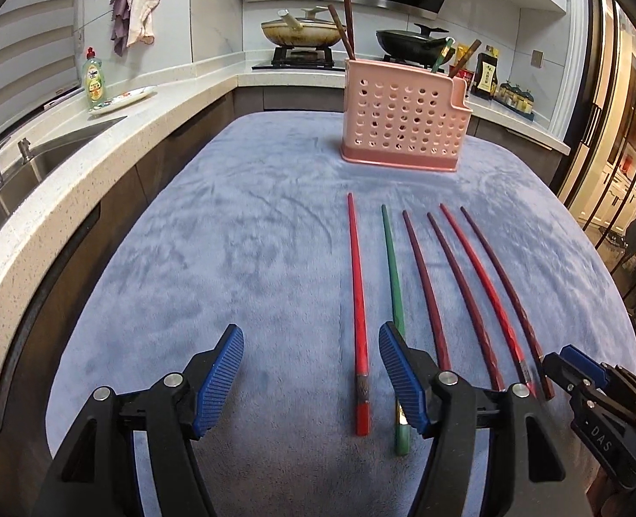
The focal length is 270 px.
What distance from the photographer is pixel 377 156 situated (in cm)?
34.7

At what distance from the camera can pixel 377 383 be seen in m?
0.154

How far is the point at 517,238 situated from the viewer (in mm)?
259

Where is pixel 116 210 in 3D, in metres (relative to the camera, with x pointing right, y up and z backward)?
(-0.273, 0.065, -0.280)

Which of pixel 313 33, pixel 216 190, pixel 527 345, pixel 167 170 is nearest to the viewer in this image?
pixel 527 345

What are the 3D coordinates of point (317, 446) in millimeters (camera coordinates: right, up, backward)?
(1, -108, -125)

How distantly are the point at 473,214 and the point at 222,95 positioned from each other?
63.4cm

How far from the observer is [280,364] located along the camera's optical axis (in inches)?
6.34

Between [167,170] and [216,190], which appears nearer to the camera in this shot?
[216,190]

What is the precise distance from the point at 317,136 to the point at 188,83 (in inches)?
18.59

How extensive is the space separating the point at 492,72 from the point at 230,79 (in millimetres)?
1072

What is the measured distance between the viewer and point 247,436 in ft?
0.414

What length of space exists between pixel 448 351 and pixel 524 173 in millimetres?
496

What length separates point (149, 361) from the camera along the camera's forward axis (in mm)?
150

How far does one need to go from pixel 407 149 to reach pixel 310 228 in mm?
200

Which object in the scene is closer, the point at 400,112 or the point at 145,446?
the point at 145,446

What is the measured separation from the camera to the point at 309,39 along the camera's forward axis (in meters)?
0.686

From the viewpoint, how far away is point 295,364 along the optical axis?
0.161 m

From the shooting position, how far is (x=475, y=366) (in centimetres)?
15.8

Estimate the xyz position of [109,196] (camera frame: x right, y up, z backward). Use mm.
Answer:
(-268, 80, -258)

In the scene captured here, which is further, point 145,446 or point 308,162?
point 308,162

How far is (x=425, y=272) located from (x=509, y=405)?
164mm

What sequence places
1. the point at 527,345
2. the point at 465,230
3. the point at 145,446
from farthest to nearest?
1. the point at 465,230
2. the point at 527,345
3. the point at 145,446
